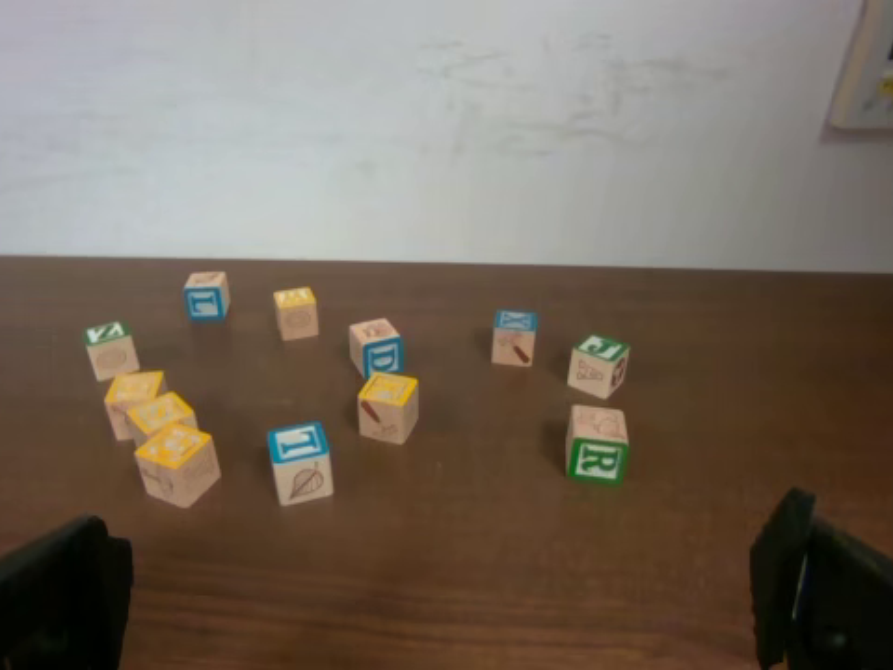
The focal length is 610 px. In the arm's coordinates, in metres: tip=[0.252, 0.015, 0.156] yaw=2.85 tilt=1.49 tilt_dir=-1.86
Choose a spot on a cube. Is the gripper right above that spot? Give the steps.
Cube: pixel (300, 458)
Spot straight below the gripper: below the image
Offset right in the image ≈ -0.062 m
Offset up in the image ≈ 0.184 m
Image right, in the arm's axes = (cos(yaw), sin(yaw)) = (cos(2.85), sin(2.85)) = (-0.958, 0.287)
Image up, in the arm's axes = (-sin(yaw), cos(yaw)) = (-0.287, -0.958)
Move = offset right × image right + offset up × image up = -0.062 × (-0.958, 0.287) + 0.184 × (-0.287, -0.958) = (0.007, -0.194) m
New position = tip + move = (0.252, 0.015) + (0.007, -0.194) = (0.259, -0.179) m
Distance to move = √(0.007² + (-0.194)²) = 0.194 m
Lined up (within 0.02 m)? 0.194 ≥ 0.02, so no
